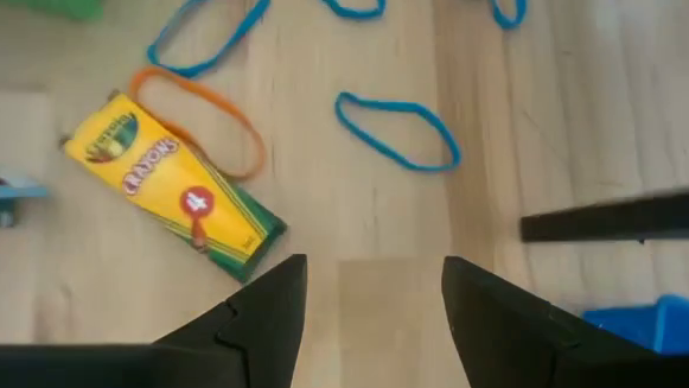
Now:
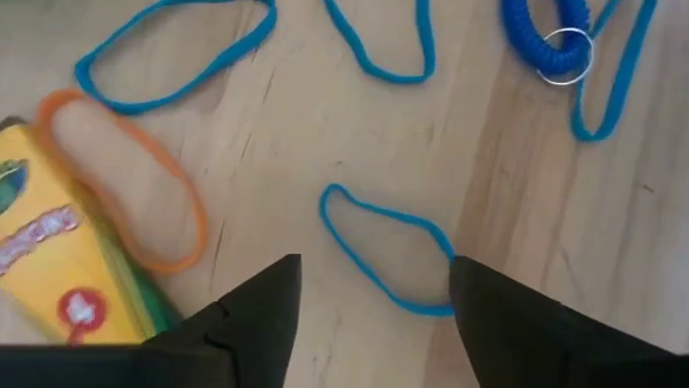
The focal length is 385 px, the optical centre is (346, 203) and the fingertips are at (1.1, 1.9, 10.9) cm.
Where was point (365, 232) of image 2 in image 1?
[374, 122]
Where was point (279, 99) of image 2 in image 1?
[286, 46]
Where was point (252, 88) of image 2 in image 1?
[266, 43]
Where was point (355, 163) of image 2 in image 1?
[352, 76]
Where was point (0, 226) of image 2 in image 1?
[129, 157]
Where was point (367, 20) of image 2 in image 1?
out of view
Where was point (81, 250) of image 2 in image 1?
[185, 162]
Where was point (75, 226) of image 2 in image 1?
[176, 148]
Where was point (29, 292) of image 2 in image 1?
[157, 198]
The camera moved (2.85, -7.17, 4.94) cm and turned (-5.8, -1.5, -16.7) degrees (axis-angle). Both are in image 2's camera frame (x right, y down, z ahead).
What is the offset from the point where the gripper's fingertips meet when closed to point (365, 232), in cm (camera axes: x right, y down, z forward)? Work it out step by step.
In image 1: (374, 122)
Lens distortion: small
Without the rotation = (374, 122) rotated by (5.8, 1.5, 16.7) degrees = (413, 94)
Disparity in y = 94 − 232 = -138 px
Pixels from centre = 94 − 203 = -109 px
Depth = (focal length × move down − pixels from centre × move ahead) ÷ disparity = (385 × (-7.17) − (-109) × 4.94) ÷ (-138) = (-2760.45 − (-538.46)) ÷ (-138) = -2221.99 ÷ (-138) = 16.1 cm
Right of the camera = (x − centre x) × depth ÷ focal length = (365 − 346) × 16.1 ÷ 385 = 0.8 cm
Down from the camera = (y − centre y) × depth ÷ focal length = (232 − 203) × 16.1 ÷ 385 = 1.2 cm
From the fingertips = (right, down, depth) − fingertips = (0.8, 1.2, 16.1) − (1.1, 1.9, 10.9) = (-0.3, -0.7, 5.2) cm
Would closing now pinch that exact spot? no
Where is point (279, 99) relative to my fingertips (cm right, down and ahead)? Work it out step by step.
In image 1: (286, 46)
Lens distortion: small
Without the rotation = (286, 46) rotated by (5.8, 1.5, 16.7) degrees = (349, -11)
Disparity in y = -11 − 99 = -110 px
Pixels from centre = -11 − 203 = -214 px
Depth = (focal length × move down − pixels from centre × move ahead) ÷ disparity = (385 × (-7.17) − (-214) × 4.94) ÷ (-110) = (-2760.45 − (-1057.16)) ÷ (-110) = -1703.29 ÷ (-110) = 15.5 cm
Right of the camera = (x − centre x) × depth ÷ focal length = (279 − 346) × 15.5 ÷ 385 = -2.7 cm
Down from the camera = (y − centre y) × depth ÷ focal length = (99 − 203) × 15.5 ÷ 385 = -4.2 cm
From the fingertips = (right, down, depth) − fingertips = (-2.7, -4.2, 15.5) − (1.1, 1.9, 10.9) = (-3.8, -6.1, 4.6) cm
Would closing now pinch that exact spot? no
